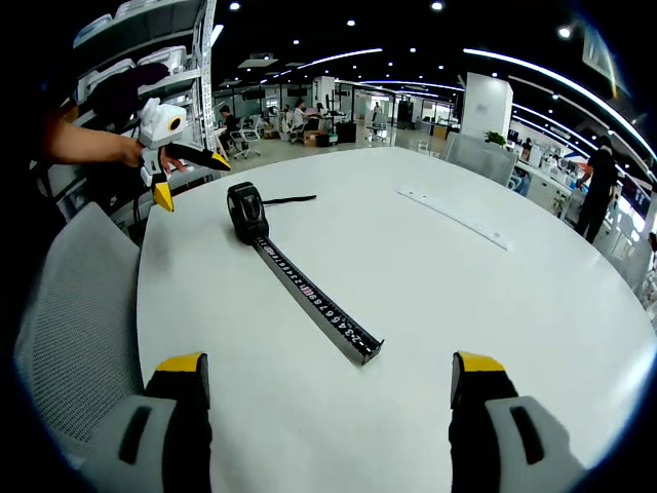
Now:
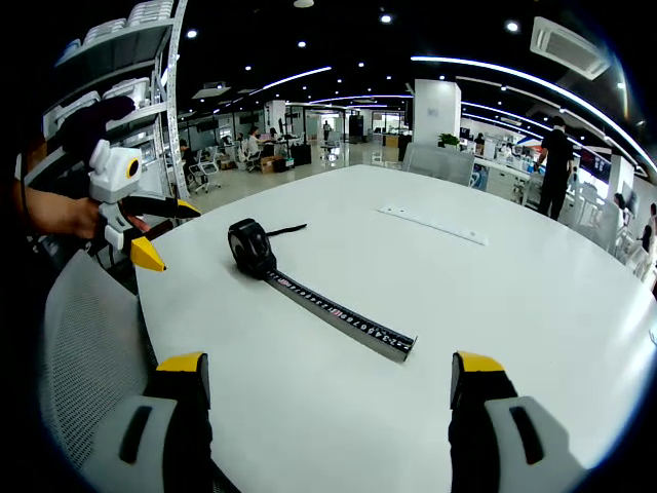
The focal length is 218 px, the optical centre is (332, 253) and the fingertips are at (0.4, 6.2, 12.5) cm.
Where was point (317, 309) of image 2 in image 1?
[290, 284]
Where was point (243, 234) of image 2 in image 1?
[237, 196]
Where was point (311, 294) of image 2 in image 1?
[290, 266]
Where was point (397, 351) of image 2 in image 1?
[357, 352]
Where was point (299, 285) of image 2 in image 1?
[282, 255]
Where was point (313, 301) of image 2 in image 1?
[289, 274]
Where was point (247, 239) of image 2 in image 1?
[240, 202]
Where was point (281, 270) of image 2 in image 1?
[271, 238]
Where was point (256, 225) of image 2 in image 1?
[252, 189]
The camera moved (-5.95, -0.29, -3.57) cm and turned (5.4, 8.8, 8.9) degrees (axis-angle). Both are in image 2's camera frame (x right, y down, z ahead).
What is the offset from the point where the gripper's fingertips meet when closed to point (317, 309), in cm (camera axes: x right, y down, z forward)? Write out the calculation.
In image 1: (290, 284)
Lens distortion: small
With the camera's turn undone = (290, 284) rotated by (-5.4, -8.8, -8.9) degrees = (260, 316)
Parallax in x = 260 - 317 = -57 px
Pixels from centre = 260 - 332 = -72 px
Depth = (focal length · move right - pixels from centre · move ahead) / parallax = (218 · (-5.95) - (-72) · (-3.57)) / (-57) = (-1297.1 - 257.04) / (-57) = -1554.14 / (-57) = 27.3 cm
Right of the camera ≈ -1.9 cm
Down from the camera ≈ 7.2 cm
Offset = (right, down, depth) - fingertips = (-1.9, 7.2, 27.3) - (0.4, 6.2, 12.5) = (-2.3, 1.0, 14.8) cm
Between the fingers? no
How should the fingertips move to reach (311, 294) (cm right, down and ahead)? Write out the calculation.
In image 1: (290, 266)
Lens distortion: small
With the camera's turn undone = (290, 266) rotated by (-5.4, -8.8, -8.9) degrees = (258, 297)
Parallax in x = 258 - 311 = -53 px
Pixels from centre = 258 - 332 = -74 px
Depth = (focal length · move right - pixels from centre · move ahead) / parallax = (218 · (-5.95) - (-74) · (-3.57)) / (-53) = (-1297.1 - 264.18) / (-53) = -1561.28 / (-53) = 29.5 cm
Right of the camera = (x - centre x) · depth / focal length = (311 - 332) · 29.5 / 218 = -2.8 cm
Down from the camera = (y - centre y) · depth / focal length = (294 - 253) · 29.5 / 218 = 5.5 cm
Offset = (right, down, depth) - fingertips = (-2.8, 5.5, 29.5) - (0.4, 6.2, 12.5) = (-3.2, -0.7, 17.0) cm
Between the fingers? no
